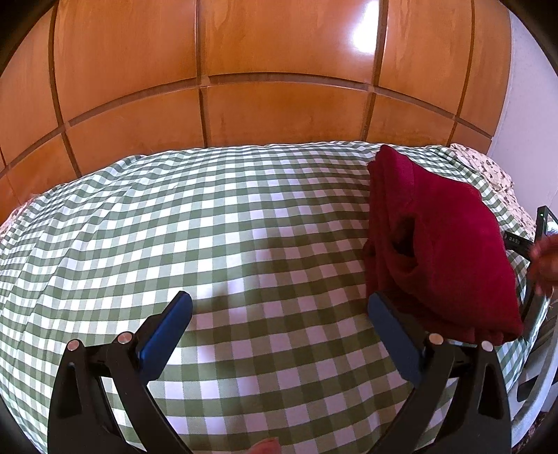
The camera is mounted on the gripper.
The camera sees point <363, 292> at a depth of 181 millimeters.
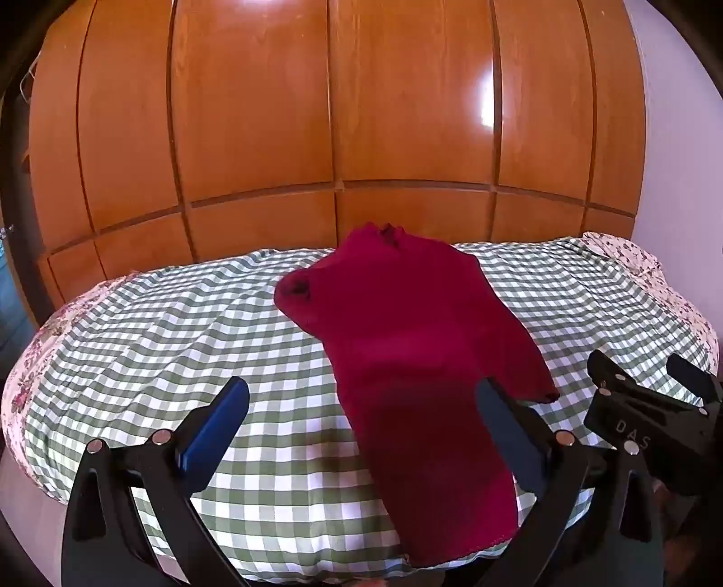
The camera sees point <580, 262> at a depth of 556 millimeters.
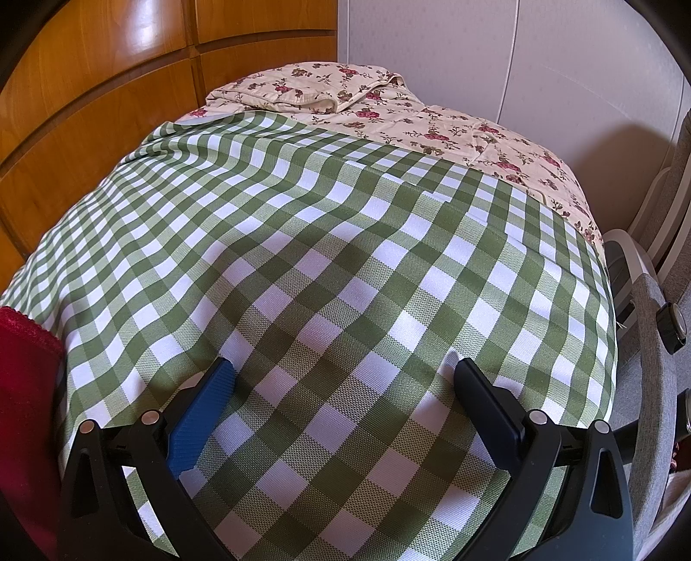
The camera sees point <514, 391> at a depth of 97 millimeters.
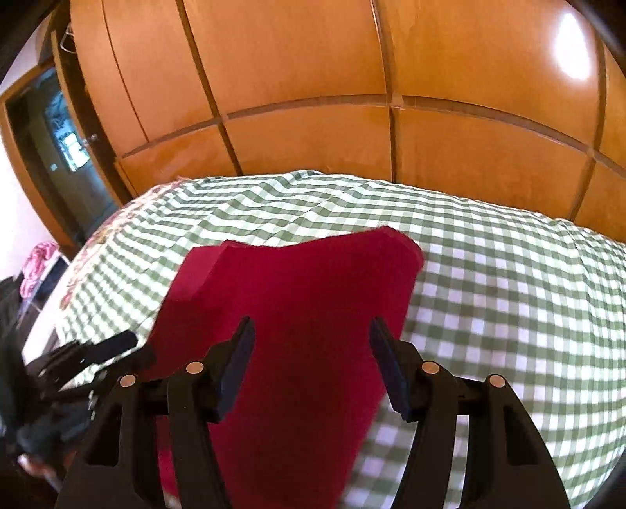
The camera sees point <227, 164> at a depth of 566 millimeters.
